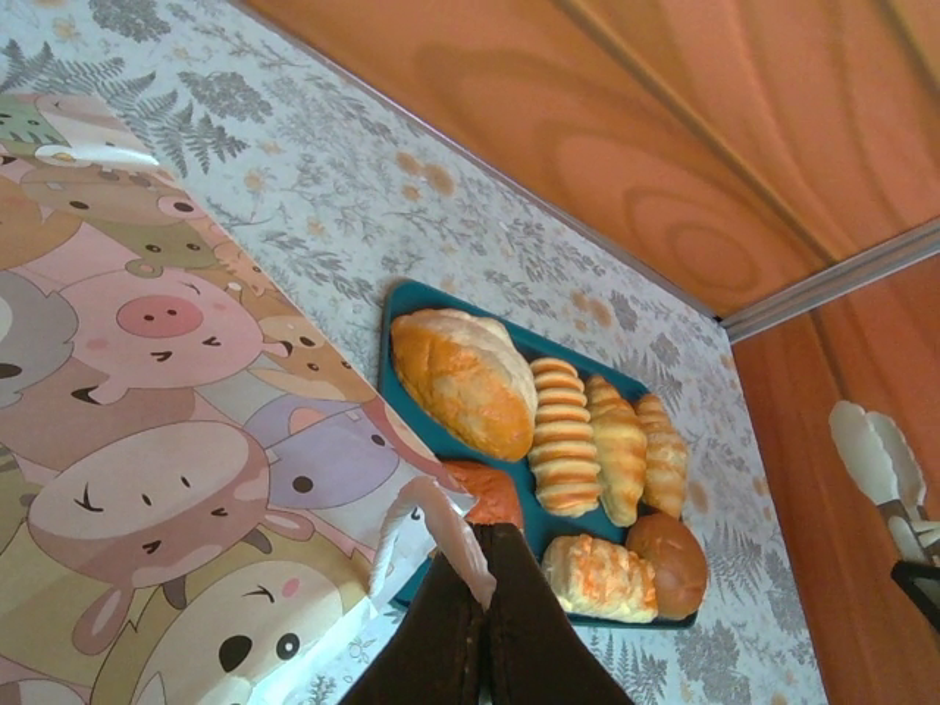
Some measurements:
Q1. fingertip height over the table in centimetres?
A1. 27.6 cm

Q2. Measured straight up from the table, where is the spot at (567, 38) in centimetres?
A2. 15.4 cm

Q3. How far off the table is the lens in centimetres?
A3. 35.1 cm

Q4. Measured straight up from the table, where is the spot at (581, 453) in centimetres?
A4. 4.5 cm

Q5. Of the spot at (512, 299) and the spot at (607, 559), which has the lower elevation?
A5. the spot at (512, 299)

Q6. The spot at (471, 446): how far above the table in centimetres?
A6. 1.7 cm

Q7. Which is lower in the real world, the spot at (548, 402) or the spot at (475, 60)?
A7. the spot at (548, 402)

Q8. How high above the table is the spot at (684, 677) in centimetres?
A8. 0.0 cm

